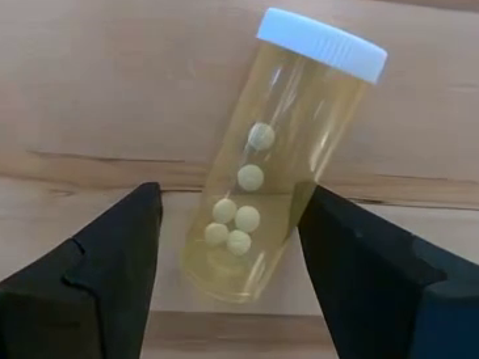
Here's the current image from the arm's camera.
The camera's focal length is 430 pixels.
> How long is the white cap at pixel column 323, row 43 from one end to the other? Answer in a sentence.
The maximum extent of the white cap at pixel column 323, row 43 is roughly 3.0 centimeters.
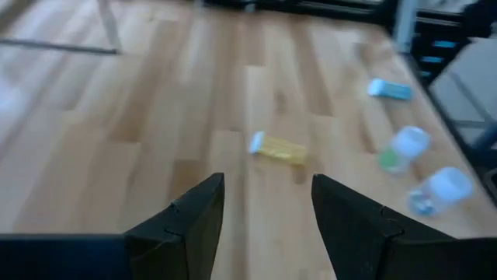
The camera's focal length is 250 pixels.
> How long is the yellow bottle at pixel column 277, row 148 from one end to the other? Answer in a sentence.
The maximum extent of the yellow bottle at pixel column 277, row 148 is roughly 7.4 centimeters.
